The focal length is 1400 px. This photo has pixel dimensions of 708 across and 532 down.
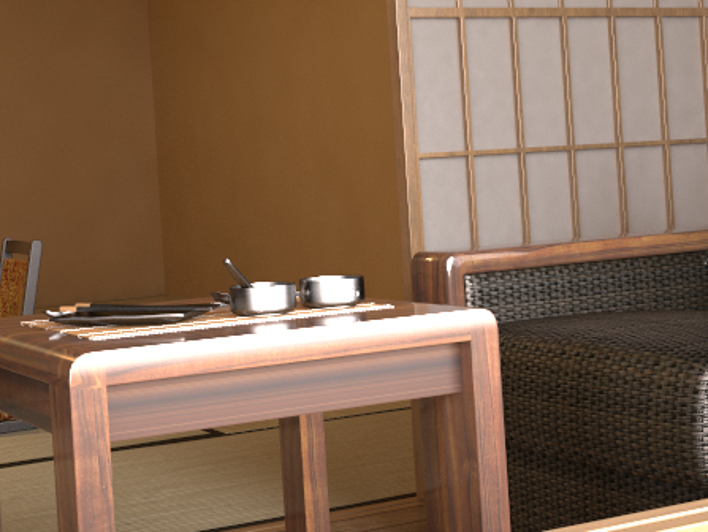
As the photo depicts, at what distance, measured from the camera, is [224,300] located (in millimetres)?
1840

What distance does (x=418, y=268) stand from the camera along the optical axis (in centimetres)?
250

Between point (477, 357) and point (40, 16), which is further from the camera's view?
point (40, 16)

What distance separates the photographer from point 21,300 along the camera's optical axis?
165 inches

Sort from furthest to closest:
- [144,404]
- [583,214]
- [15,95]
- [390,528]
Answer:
[15,95] > [583,214] > [390,528] > [144,404]

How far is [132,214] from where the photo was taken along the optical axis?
883cm

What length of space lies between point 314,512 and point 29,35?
686cm

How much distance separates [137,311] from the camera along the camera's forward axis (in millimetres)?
1809

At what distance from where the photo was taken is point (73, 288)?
865 cm

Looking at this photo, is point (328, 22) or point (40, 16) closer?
point (328, 22)

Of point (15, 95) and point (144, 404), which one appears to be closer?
point (144, 404)

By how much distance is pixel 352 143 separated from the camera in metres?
6.69

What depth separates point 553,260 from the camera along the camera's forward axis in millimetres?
2530

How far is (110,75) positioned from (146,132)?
43cm

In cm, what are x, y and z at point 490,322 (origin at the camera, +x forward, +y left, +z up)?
(171, -16, -7)

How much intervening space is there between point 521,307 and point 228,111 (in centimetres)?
556

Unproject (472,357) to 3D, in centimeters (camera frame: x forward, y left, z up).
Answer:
(170, -14, -11)

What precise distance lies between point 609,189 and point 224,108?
13.5 feet

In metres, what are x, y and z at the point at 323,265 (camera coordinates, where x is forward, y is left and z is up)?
(7.05, 0.15, 0.01)

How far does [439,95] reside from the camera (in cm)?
343

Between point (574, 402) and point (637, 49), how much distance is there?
2.42 m

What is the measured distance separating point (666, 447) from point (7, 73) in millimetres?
7088

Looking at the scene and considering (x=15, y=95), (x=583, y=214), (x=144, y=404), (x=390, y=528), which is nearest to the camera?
(x=144, y=404)
